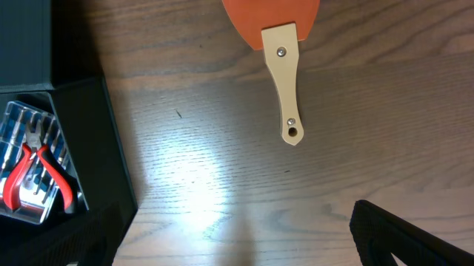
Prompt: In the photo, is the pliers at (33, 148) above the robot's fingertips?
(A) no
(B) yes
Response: B

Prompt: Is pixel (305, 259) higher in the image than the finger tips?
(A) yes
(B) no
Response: B

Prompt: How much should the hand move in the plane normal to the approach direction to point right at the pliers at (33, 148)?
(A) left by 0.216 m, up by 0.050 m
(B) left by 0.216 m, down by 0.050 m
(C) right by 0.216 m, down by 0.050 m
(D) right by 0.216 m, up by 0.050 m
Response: B

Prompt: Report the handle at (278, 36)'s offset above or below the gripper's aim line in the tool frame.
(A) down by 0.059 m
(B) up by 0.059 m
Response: B

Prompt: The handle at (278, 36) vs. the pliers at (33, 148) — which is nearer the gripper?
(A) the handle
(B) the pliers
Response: A

